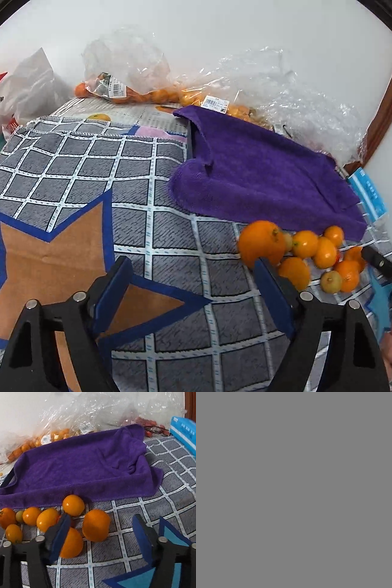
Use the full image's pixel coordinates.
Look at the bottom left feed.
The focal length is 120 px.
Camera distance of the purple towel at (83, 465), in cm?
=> 26.0
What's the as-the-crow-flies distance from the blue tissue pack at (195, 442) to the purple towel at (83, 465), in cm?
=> 27.2
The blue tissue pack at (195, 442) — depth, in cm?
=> 18.9
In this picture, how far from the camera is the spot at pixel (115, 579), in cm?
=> 10.3
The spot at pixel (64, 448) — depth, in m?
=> 0.328
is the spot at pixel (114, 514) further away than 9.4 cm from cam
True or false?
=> true
